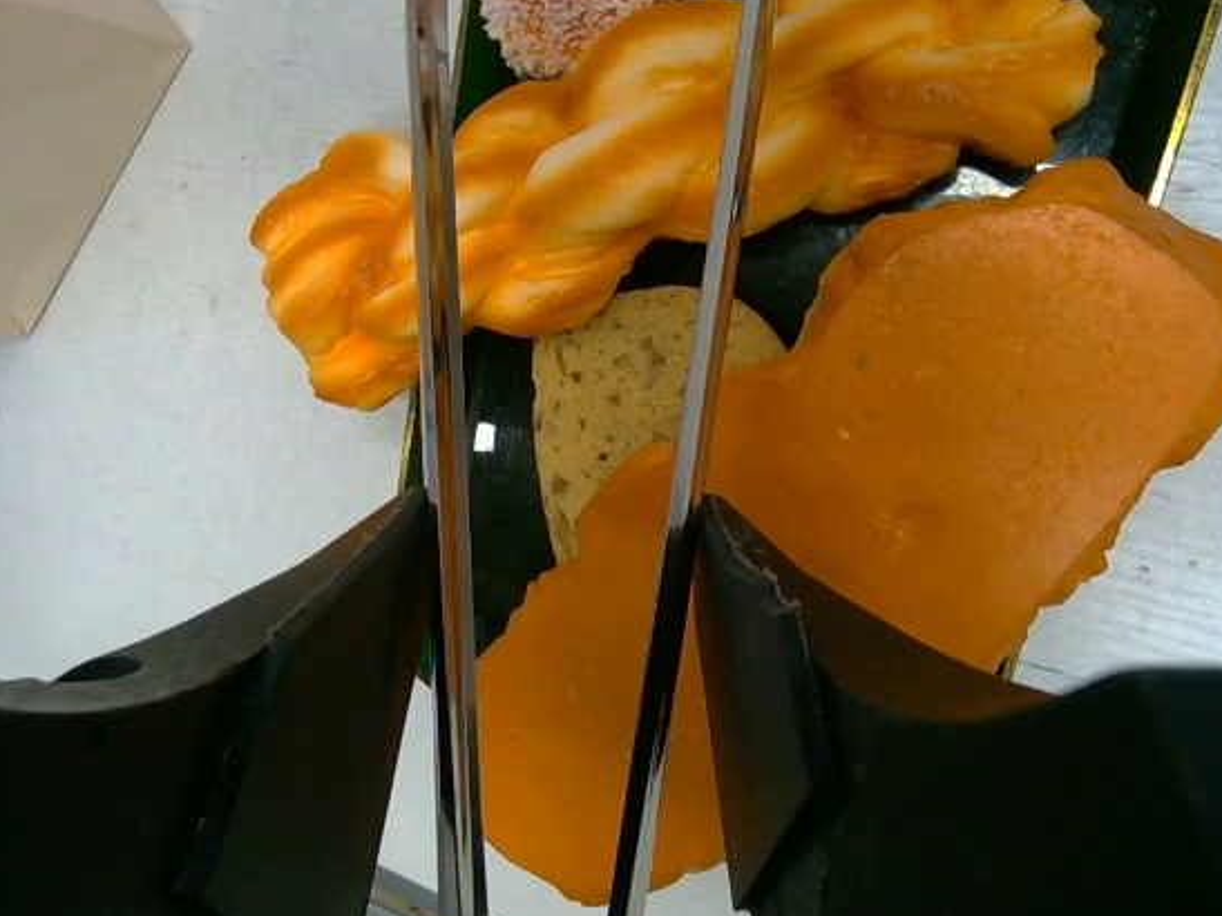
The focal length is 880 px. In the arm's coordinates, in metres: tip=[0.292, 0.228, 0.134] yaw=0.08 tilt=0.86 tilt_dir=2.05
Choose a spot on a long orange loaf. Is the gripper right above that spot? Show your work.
Long orange loaf: at (1004, 360)
Where the gripper would land: (675, 465)
Offset right in the picture ≈ 0.068 m
Offset up in the picture ≈ 0.027 m
Picture right, in the arm's axes = (cos(yaw), sin(yaw)) = (cos(0.08), sin(0.08)) = (0.997, 0.080)
Picture up, in the arm's axes = (-sin(yaw), cos(yaw)) = (-0.080, 0.997)
Move = offset right * picture right + offset up * picture up = 0.068 * (0.997, 0.080) + 0.027 * (-0.080, 0.997) = (0.066, 0.032) m
Goal = tip + move = (0.292, 0.228) + (0.066, 0.032) = (0.358, 0.260) m
Length of the move = sqrt(0.066^2 + 0.032^2) = 0.073 m
Lined up (within 0.02 m)? 0.073 >= 0.02, so no
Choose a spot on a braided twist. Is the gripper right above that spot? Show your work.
Braided twist: at (928, 39)
Where the gripper would land: (675, 465)
Offset right in the picture ≈ 0.049 m
Offset up in the picture ≈ 0.095 m
Picture right, in the arm's axes = (cos(yaw), sin(yaw)) = (cos(0.08), sin(0.08)) = (0.997, 0.080)
Picture up, in the arm's axes = (-sin(yaw), cos(yaw)) = (-0.080, 0.997)
Move = offset right * picture right + offset up * picture up = 0.049 * (0.997, 0.080) + 0.095 * (-0.080, 0.997) = (0.041, 0.099) m
Goal = tip + move = (0.292, 0.228) + (0.041, 0.099) = (0.333, 0.327) m
Length of the move = sqrt(0.041^2 + 0.099^2) = 0.107 m
Lined up (within 0.02 m)? 0.107 >= 0.02, so no
